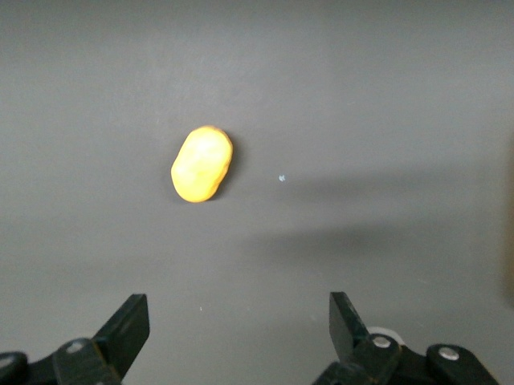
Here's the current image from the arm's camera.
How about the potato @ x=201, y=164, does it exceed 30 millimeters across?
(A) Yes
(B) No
(A) Yes
